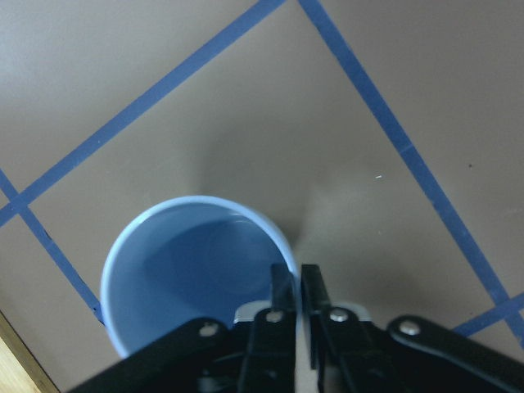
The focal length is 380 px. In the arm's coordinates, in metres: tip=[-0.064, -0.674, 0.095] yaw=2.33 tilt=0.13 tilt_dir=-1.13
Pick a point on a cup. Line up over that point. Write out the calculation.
Cup: pixel (195, 257)
Going straight down, the gripper lands at: (296, 287)
Gap right in the picture ≈ -0.069 m
Gap up in the picture ≈ -0.013 m, ignoring height (the point only appears above the landing spot because of the viewpoint)
Picture right, in the arm's axes = (cos(yaw), sin(yaw)) = (cos(2.33), sin(2.33)) = (-0.688, 0.725)
Picture up, in the arm's axes = (-sin(yaw), cos(yaw)) = (-0.725, -0.688)
Move = gap right × picture right + gap up × picture up = -0.069 × (-0.688, 0.725) + (-0.013) × (-0.725, -0.688) = (0.057, -0.041) m
Target = tip + move = (-0.064, -0.674) + (0.057, -0.041) = (-0.007, -0.715) m
Distance to move = √(0.057² + (-0.041)²) = 0.070 m
Lined up before the move (within 0.02 m)? 0.070 ≥ 0.02, so no
